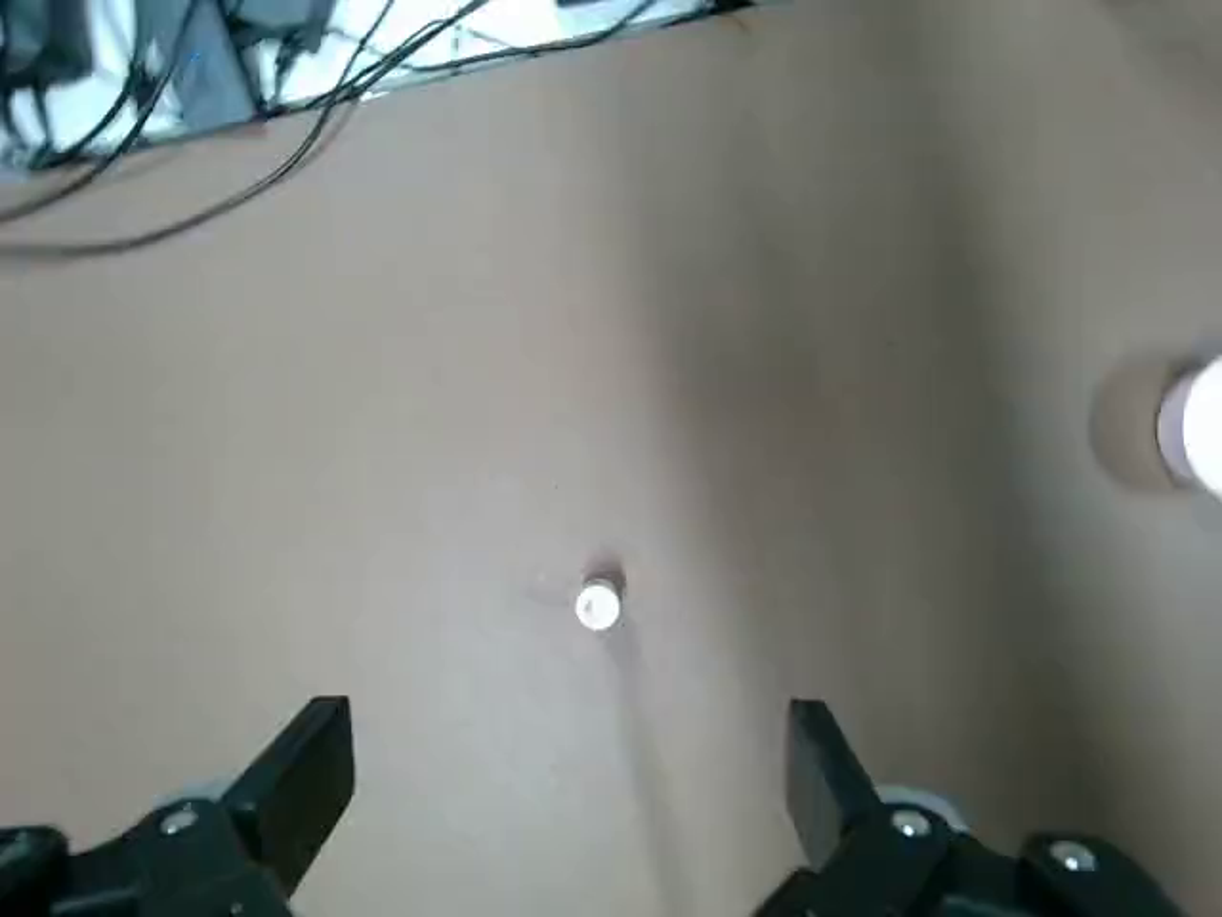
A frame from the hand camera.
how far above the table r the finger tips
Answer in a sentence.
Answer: The tool tip's height over the table is 0.460 m.
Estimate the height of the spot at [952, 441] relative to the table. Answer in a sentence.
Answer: Relative to the table, the height of the spot at [952, 441] is 0.000 m.
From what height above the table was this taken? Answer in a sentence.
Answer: The lens's height over the table is 0.616 m.
